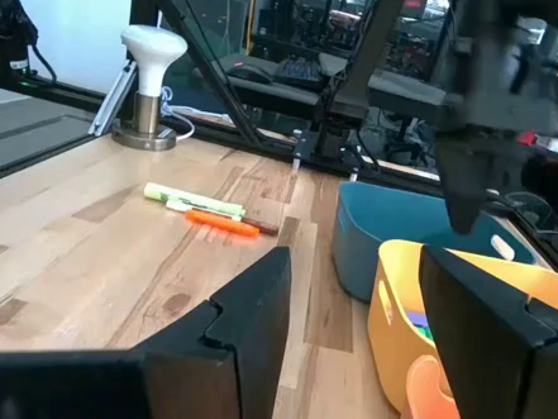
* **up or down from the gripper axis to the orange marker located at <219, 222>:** Down.
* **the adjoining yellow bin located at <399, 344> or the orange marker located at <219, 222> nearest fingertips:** The adjoining yellow bin.
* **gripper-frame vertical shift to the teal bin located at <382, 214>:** 14.9 centimetres down.
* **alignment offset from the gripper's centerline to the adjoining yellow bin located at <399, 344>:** 4.7 centimetres right, 14.3 centimetres down.
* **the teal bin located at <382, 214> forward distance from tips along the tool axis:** 37.2 centimetres.
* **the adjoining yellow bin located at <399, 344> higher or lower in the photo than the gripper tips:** Lower.
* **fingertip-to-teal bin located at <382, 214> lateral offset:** 7.1 centimetres right.
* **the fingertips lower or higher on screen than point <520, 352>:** Higher.
